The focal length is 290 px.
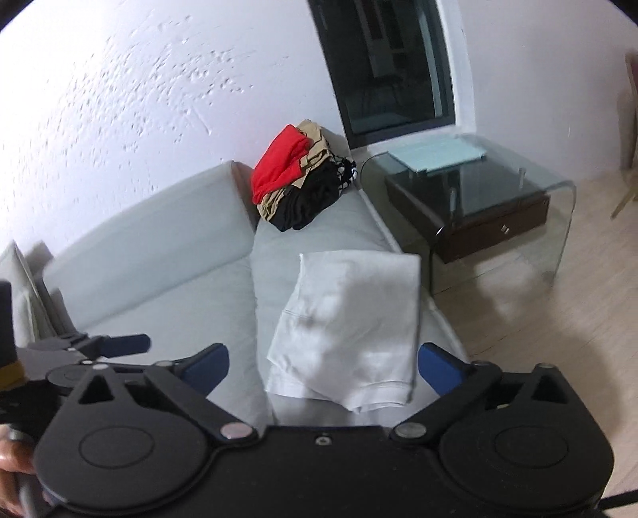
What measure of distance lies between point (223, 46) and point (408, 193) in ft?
1.859

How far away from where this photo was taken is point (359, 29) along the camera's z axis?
1.860 ft

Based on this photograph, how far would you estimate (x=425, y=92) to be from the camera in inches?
28.23

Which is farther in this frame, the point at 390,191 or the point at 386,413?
the point at 390,191

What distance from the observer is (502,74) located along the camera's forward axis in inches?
23.12

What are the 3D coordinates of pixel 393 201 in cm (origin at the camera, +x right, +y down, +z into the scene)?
(18.6, -17.2, 70.2)

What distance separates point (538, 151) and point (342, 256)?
2.847 ft

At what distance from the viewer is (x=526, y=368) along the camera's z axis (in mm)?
550

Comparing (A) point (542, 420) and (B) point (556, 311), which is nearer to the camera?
(A) point (542, 420)

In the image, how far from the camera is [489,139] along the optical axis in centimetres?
72.0

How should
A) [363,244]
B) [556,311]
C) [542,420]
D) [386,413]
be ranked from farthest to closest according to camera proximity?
[556,311] > [363,244] > [386,413] > [542,420]

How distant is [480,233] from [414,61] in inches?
21.01

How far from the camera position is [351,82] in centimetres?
66.9

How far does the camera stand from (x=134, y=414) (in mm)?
53

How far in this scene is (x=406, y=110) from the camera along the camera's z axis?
0.751 meters

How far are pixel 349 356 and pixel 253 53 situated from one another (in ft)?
2.239

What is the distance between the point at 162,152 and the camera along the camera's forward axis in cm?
67.3

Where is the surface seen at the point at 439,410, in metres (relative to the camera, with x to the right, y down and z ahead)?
(0.029, 0.033, 0.061)

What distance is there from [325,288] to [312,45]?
58.2 centimetres

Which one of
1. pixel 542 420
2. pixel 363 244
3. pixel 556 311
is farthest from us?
pixel 556 311

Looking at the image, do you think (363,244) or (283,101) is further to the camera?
(283,101)

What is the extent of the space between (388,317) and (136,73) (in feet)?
2.614

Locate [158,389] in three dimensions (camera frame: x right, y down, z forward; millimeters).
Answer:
(-43, 32, 67)
